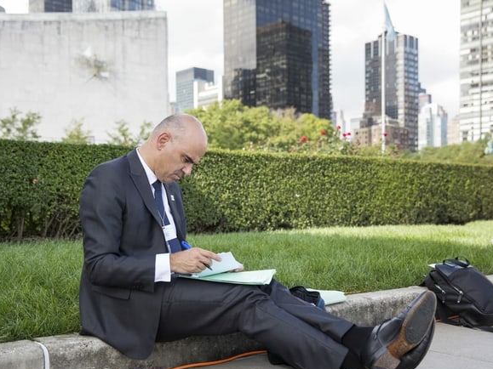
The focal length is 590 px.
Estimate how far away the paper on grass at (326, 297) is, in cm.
417.6
